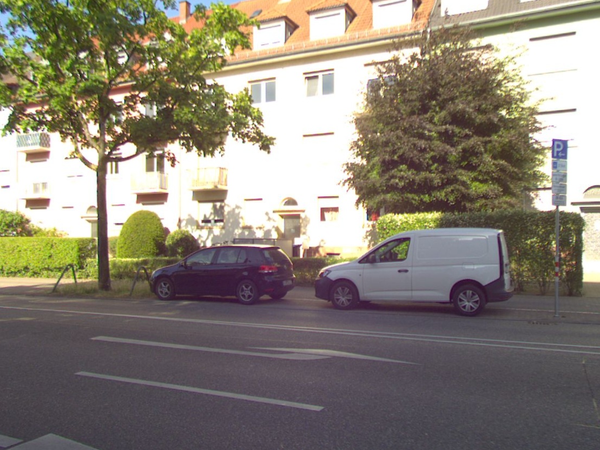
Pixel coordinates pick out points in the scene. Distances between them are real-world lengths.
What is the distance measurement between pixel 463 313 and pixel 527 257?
499 centimetres

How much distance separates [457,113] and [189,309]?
35.6ft

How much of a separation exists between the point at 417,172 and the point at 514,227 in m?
4.64

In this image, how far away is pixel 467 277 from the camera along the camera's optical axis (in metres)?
11.1

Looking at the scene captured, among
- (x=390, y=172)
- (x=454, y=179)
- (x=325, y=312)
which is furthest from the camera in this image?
(x=390, y=172)

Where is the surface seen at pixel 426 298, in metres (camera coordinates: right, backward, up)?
(2.68, -11.48, -1.52)

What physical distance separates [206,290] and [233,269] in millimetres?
987

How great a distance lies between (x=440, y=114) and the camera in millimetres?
18466

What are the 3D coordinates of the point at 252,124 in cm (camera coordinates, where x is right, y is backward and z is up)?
(-150, -1726, 312)

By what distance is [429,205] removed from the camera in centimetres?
1941

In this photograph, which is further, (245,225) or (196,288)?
(245,225)

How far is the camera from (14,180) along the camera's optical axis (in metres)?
35.4

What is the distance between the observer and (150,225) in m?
27.9

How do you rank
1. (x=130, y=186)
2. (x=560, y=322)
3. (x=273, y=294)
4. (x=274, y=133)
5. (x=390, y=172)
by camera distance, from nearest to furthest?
(x=560, y=322)
(x=273, y=294)
(x=390, y=172)
(x=274, y=133)
(x=130, y=186)

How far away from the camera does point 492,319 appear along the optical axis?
11.0 metres

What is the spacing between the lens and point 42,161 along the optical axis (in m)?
34.3

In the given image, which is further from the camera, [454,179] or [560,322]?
[454,179]

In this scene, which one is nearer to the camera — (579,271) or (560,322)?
(560,322)

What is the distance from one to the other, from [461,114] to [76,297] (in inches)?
524

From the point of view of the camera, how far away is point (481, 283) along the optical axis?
433 inches

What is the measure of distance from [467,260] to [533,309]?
7.84 feet

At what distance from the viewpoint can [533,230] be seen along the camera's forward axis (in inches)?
589

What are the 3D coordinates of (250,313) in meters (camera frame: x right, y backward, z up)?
(-1.07, -11.77, -1.89)
